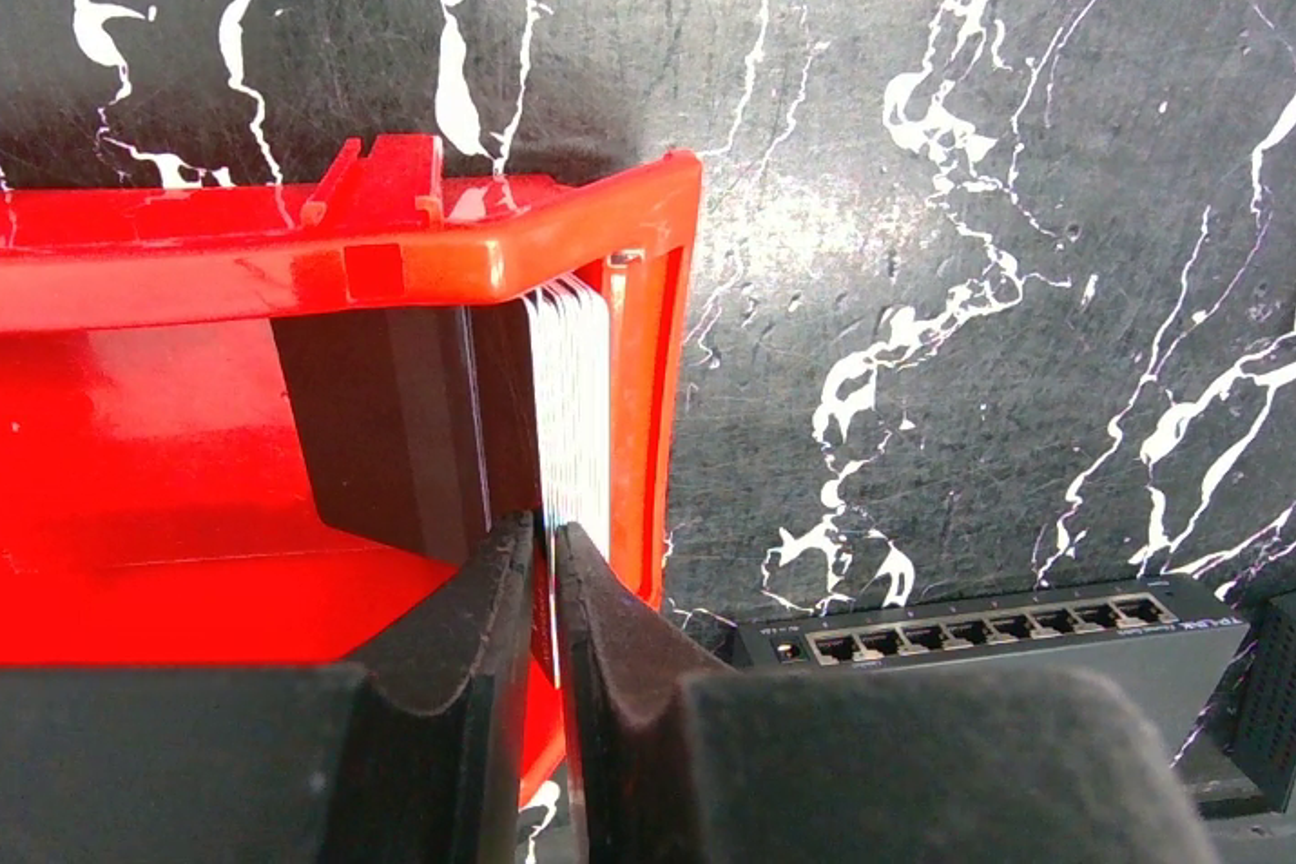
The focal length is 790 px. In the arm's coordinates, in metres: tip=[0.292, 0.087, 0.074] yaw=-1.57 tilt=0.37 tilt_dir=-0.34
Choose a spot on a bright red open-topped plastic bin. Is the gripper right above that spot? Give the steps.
Bright red open-topped plastic bin: at (57, 506)
Spot straight below the gripper: (514, 392)
Offset right in the image ≈ -0.118 m
Offset up in the image ≈ -0.024 m
Image right, in the arm's axes = (cos(yaw), sin(yaw)) = (cos(-1.57), sin(-1.57)) = (0.001, -1.000)
Image up, in the arm's axes = (-sin(yaw), cos(yaw)) = (1.000, 0.001)
Move = offset right × image right + offset up × image up = -0.118 × (0.001, -1.000) + (-0.024) × (1.000, 0.001) = (-0.024, 0.118) m
New position = tip + move = (0.292, 0.087) + (-0.024, 0.118) = (0.268, 0.205) m
Length of the move = √((-0.024)² + 0.118²) = 0.120 m
Lined up (within 0.02 m)? 0.120 ≥ 0.02, so no
